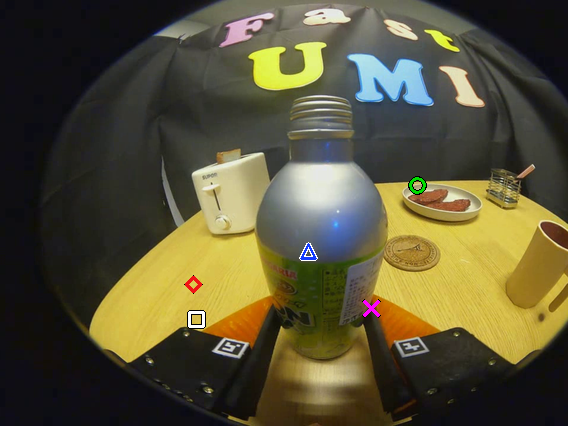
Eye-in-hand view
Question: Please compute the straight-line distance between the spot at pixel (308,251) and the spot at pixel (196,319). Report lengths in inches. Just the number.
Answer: 7.9

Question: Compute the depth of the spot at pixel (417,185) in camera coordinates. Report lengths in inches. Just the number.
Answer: 15.7

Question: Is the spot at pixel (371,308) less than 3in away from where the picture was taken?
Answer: No

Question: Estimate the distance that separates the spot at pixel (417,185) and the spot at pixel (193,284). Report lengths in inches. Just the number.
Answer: 20.8

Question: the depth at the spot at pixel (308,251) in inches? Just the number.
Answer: 2.7

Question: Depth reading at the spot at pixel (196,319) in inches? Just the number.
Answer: 6.9

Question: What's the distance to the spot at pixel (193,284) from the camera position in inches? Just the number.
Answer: 9.4

